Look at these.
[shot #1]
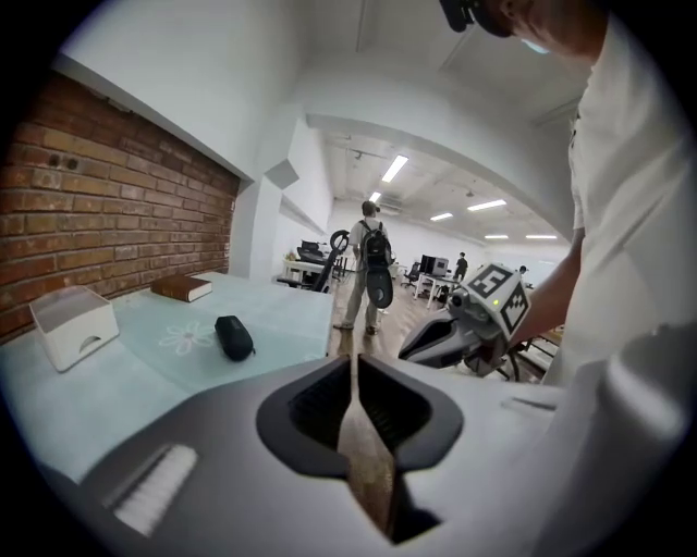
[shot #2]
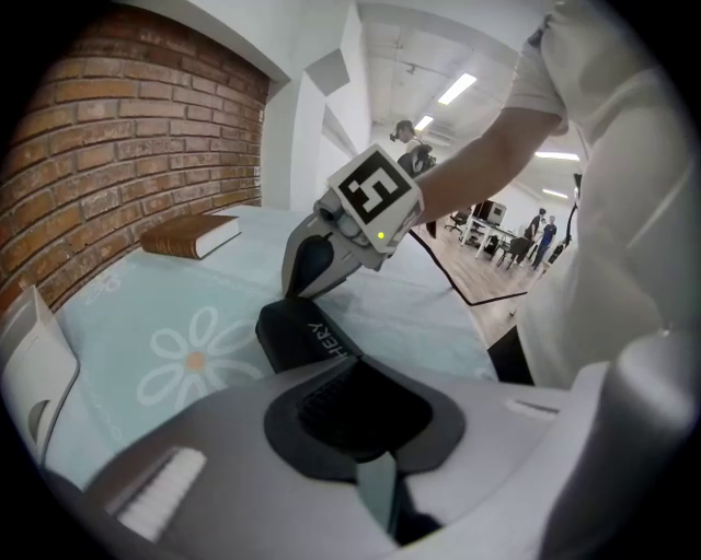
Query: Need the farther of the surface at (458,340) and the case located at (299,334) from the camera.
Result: Looks like the surface at (458,340).
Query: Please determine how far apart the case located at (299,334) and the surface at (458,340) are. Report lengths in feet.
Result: I get 0.7 ft.
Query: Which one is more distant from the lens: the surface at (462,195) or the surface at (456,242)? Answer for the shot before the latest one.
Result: The surface at (456,242) is the farther one.
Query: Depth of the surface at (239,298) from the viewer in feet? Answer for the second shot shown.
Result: Around 0.7 ft.
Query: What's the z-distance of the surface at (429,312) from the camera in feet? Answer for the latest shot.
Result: It's 0.8 ft away.
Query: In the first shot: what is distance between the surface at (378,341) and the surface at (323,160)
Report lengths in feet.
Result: Close to 12.5 ft.
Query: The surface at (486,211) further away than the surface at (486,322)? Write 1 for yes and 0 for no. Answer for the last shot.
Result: 1
